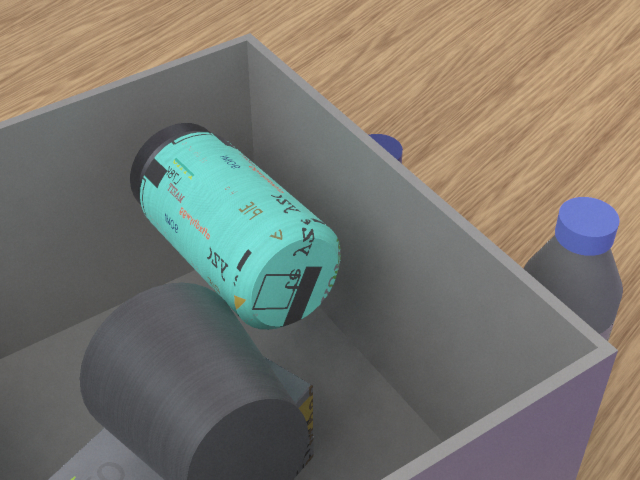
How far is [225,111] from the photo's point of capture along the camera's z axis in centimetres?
61.3

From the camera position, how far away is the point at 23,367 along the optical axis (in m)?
0.622

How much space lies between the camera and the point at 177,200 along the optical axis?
511 millimetres

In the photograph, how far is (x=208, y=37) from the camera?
90.4cm

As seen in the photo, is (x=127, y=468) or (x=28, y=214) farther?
(x=28, y=214)

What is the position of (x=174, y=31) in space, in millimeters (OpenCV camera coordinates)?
(-135, -193, 911)

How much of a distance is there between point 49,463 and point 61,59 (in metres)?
0.429

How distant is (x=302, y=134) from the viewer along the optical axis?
57.6 cm

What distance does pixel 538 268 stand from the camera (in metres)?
0.518

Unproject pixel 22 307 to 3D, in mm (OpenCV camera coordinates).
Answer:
(-185, 42, 612)

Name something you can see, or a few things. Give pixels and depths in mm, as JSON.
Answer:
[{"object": "cup", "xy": [191, 389], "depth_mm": 416}]

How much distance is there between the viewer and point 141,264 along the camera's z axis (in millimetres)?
650

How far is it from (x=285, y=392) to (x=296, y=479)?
0.152 meters

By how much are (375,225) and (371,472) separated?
0.144 meters

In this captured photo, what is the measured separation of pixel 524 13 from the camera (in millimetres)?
934

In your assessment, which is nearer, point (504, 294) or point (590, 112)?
point (504, 294)

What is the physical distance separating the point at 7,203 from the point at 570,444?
0.332 metres

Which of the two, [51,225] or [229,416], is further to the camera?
[51,225]
